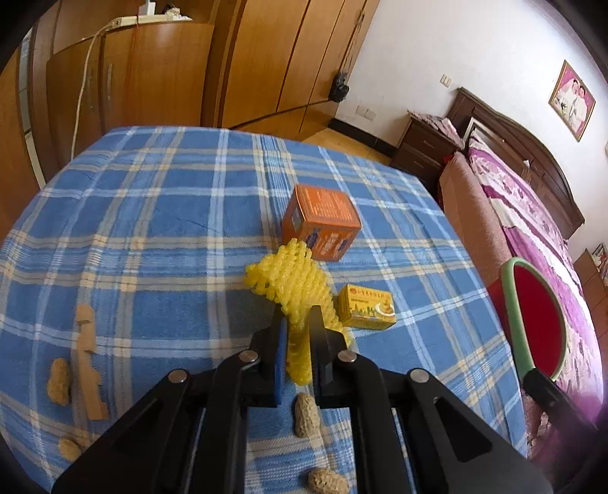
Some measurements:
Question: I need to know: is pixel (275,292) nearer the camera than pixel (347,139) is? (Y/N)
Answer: Y

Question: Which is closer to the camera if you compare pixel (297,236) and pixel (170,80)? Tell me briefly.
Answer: Pixel (297,236), by the look of it.

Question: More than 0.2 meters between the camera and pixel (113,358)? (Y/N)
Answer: N

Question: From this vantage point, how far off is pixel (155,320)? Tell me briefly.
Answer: 0.125 meters, roughly.

